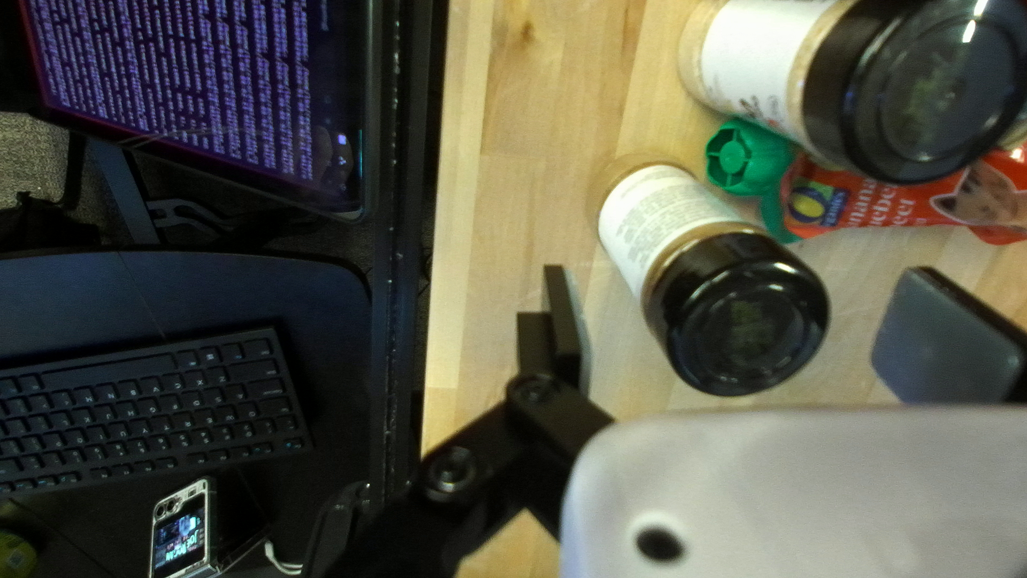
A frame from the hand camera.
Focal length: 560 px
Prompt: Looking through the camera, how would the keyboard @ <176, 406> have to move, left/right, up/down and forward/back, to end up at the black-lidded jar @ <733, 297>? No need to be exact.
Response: 34 cm right; 10 cm up; 34 cm back.

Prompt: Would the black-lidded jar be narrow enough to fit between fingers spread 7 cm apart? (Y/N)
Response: Y.

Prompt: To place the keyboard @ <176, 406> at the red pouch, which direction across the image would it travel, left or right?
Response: Right.

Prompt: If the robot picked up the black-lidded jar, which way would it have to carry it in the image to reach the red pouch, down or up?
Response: Up.

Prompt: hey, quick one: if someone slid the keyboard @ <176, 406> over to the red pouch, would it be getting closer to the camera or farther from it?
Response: Closer.

